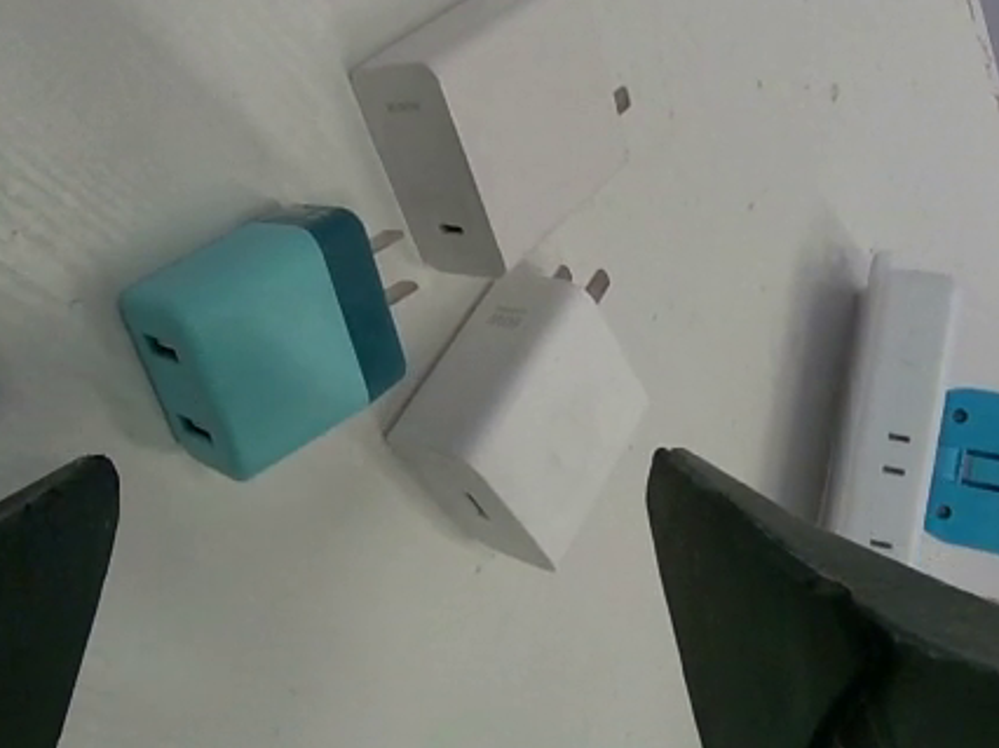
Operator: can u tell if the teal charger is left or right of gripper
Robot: Left
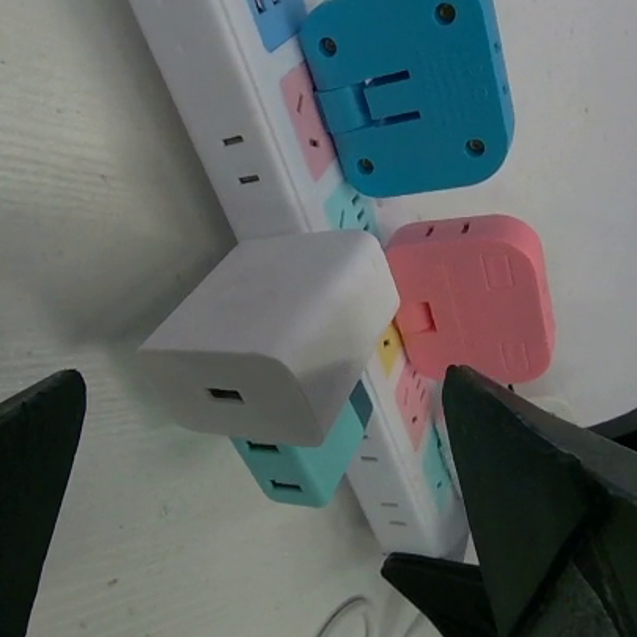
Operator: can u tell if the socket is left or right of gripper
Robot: Left
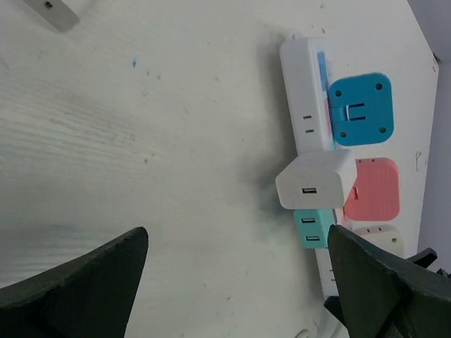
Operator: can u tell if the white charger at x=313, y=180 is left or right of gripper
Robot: Right
